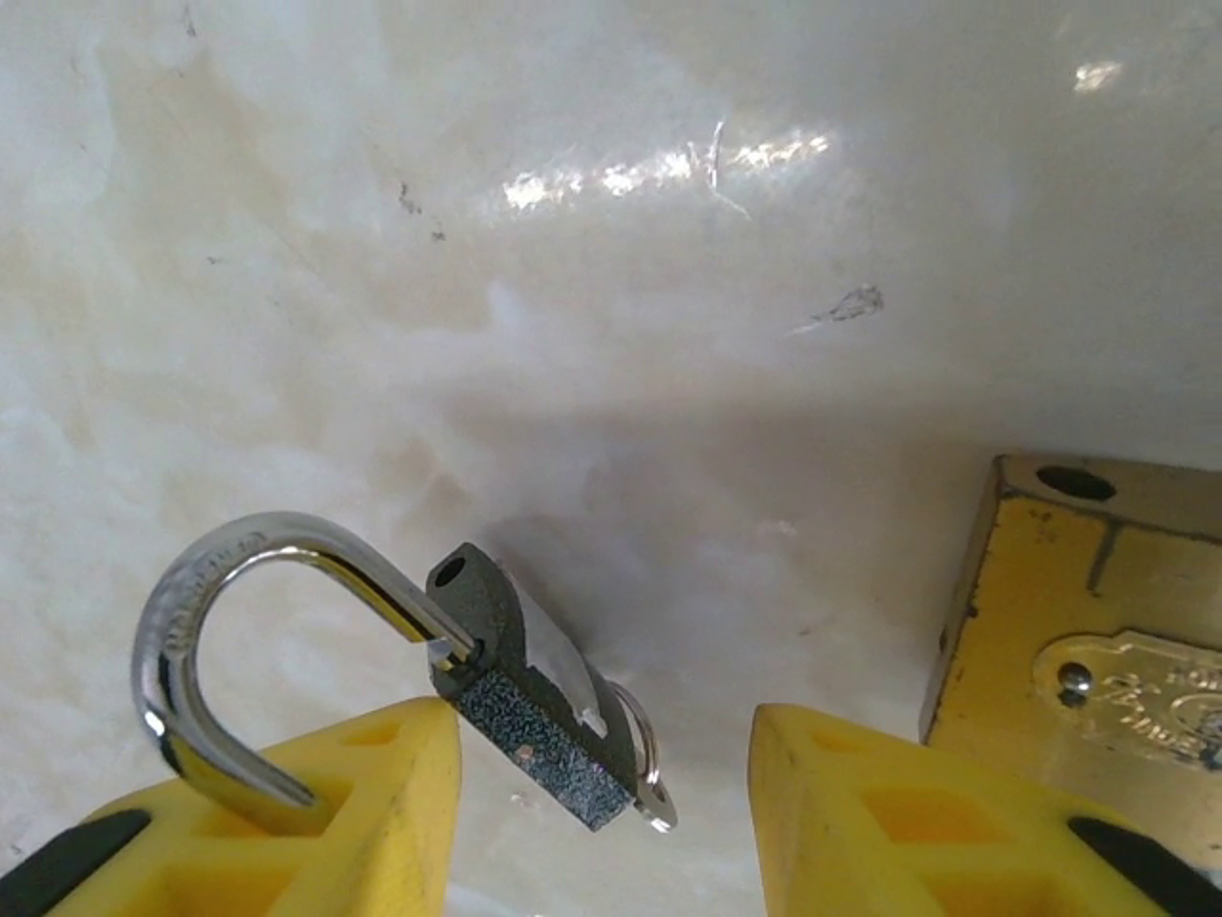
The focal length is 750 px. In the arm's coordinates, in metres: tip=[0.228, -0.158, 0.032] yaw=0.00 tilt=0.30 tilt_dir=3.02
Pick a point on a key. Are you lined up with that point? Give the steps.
Key: at (571, 663)
Where the gripper would land: (604, 739)
Gap right in the image ≈ -0.008 m
Gap up in the image ≈ 0.000 m
Image right, in the arm's axes = (cos(yaw), sin(yaw)) = (cos(0.00), sin(0.00)) = (1.000, 0.000)
Image up, in the arm's axes = (-sin(yaw), cos(yaw)) = (0.000, 1.000)
Move = gap right × image right + gap up × image up = -0.008 × (1.000, 0.000) + 0.000 × (0.000, 1.000) = (-0.008, 0.000) m
Goal = tip + move = (0.228, -0.158) + (-0.008, 0.000) = (0.220, -0.158) m
Length of the move = √((-0.008)² + 0.000²) = 0.008 m
Lined up (within 0.02 m)? 0.008 < 0.02, so yes
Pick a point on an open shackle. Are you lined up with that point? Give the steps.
Open shackle: at (189, 631)
Where the gripper would land: (604, 739)
Gap right in the image ≈ -0.026 m
Gap up in the image ≈ 0.031 m
Image right, in the arm's axes = (cos(yaw), sin(yaw)) = (cos(0.00), sin(0.00)) = (1.000, 0.000)
Image up, in the arm's axes = (-sin(yaw), cos(yaw)) = (0.000, 1.000)
Move = gap right × image right + gap up × image up = -0.026 × (1.000, 0.000) + 0.031 × (0.000, 1.000) = (-0.026, 0.031) m
Goal = tip + move = (0.228, -0.158) + (-0.026, 0.031) = (0.202, -0.127) m
Length of the move = √((-0.026)² + 0.031²) = 0.040 m
Lined up (within 0.02 m)? 0.040 ≥ 0.02, so no
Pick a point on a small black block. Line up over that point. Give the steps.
Small black block: at (535, 736)
Where the gripper would land: (604, 739)
Gap right in the image ≈ -0.007 m
Gap up in the image ≈ 0.002 m
Image right, in the arm's axes = (cos(yaw), sin(yaw)) = (cos(0.00), sin(0.00)) = (1.000, 0.000)
Image up, in the arm's axes = (-sin(yaw), cos(yaw)) = (0.000, 1.000)
Move = gap right × image right + gap up × image up = -0.007 × (1.000, 0.000) + 0.002 × (0.000, 1.000) = (-0.007, 0.002) m
Goal = tip + move = (0.228, -0.158) + (-0.007, 0.002) = (0.221, -0.156) m
Length of the move = √((-0.007)² + 0.002²) = 0.007 m
Lined up to begin with (within 0.02 m)? 0.007 < 0.02, so yes
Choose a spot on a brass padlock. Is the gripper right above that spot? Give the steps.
Brass padlock: at (1089, 614)
Where the gripper would land: (604, 739)
Gap right in the image ≈ 0.049 m
Gap up in the image ≈ 0.025 m
Image right, in the arm's axes = (cos(yaw), sin(yaw)) = (cos(0.00), sin(0.00)) = (1.000, 0.000)
Image up, in the arm's axes = (-sin(yaw), cos(yaw)) = (0.000, 1.000)
Move = gap right × image right + gap up × image up = 0.049 × (1.000, 0.000) + 0.025 × (0.000, 1.000) = (0.049, 0.025) m
Goal = tip + move = (0.228, -0.158) + (0.049, 0.025) = (0.277, -0.133) m
Length of the move = √(0.049² + 0.025²) = 0.055 m
Lined up (within 0.02 m)? 0.055 ≥ 0.02, so no
